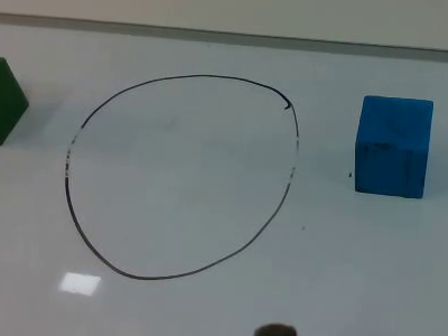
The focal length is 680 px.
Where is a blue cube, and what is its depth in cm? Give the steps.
Pixel: (394, 127)
Opposite edges: (386, 194), (397, 98)
Size in the image = sqrt((397 - 386)**2 + (194 - 98)**2) = 97 px
True size ~ 6.7 cm
Distance = focal length * true size / size in the image = 680 * 6.7 / 97 = 47.0 cm
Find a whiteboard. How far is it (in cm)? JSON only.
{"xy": [189, 168], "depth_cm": 51.0}
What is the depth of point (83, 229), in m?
0.479
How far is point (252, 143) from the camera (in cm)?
52.3
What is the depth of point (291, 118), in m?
0.539
